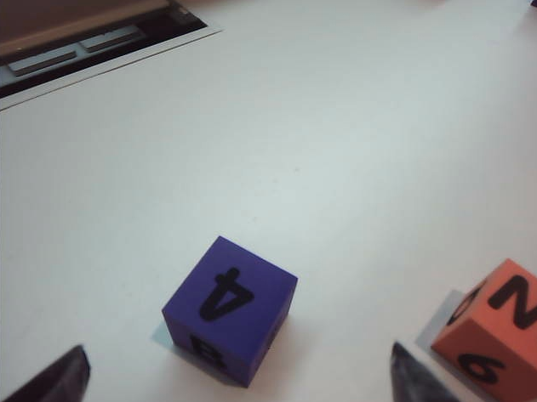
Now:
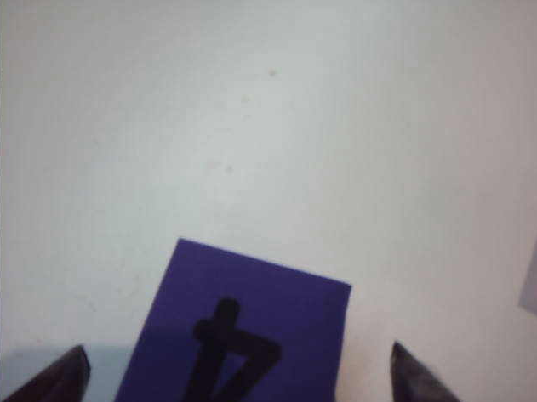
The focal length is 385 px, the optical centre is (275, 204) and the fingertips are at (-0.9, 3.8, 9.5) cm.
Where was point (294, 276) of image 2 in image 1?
[270, 266]
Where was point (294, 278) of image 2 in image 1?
[269, 267]
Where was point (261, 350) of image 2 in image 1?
[244, 294]
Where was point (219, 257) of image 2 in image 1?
[235, 249]
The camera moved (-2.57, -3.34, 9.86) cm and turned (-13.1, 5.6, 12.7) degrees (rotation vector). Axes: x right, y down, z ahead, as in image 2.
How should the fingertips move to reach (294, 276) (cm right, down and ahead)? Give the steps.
In image 1: (270, 266)
Lens distortion: small
With the camera's turn undone = (270, 266) rotated by (13.1, -5.6, -12.7) degrees = (237, 182)
Shift in y = 182 - 276 = -94 px
Pixels from centre = 182 - 204 = -22 px
Depth = (focal length * move down - pixels from centre * move ahead) / shift = (385 * (-3.34) - (-22) * 9.86) / (-94) = (-1285.9 - (-216.92)) / (-94) = -1068.98 / (-94) = 11.4 cm
Right of the camera = (x - centre x) * depth / focal length = (294 - 275) * 11.4 / 385 = 0.6 cm
Down from the camera = (y - centre y) * depth / focal length = (276 - 204) * 11.4 / 385 = 2.1 cm
Offset = (right, down, depth) - fingertips = (0.6, 2.1, 11.4) - (-0.9, 3.8, 9.5) = (1.5, -1.7, 1.9) cm
Would the fingertips close on that exact spot? no
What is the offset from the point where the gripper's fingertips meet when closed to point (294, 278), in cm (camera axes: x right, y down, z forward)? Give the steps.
In image 1: (269, 267)
Lens distortion: small
With the camera's turn undone = (269, 267) rotated by (13.1, -5.6, -12.7) degrees = (236, 183)
Shift in y = 183 - 278 = -95 px
Pixels from centre = 183 - 204 = -21 px
Depth = (focal length * move down - pixels from centre * move ahead) / shift = (385 * (-3.34) - (-21) * 9.86) / (-95) = (-1285.9 - (-207.06)) / (-95) = -1078.84 / (-95) = 11.4 cm
Right of the camera = (x - centre x) * depth / focal length = (294 - 275) * 11.4 / 385 = 0.6 cm
Down from the camera = (y - centre y) * depth / focal length = (278 - 204) * 11.4 / 385 = 2.2 cm
Offset = (right, down, depth) - fingertips = (0.6, 2.2, 11.4) - (-0.9, 3.8, 9.5) = (1.5, -1.6, 1.9) cm
Would the fingertips close on that exact spot? no
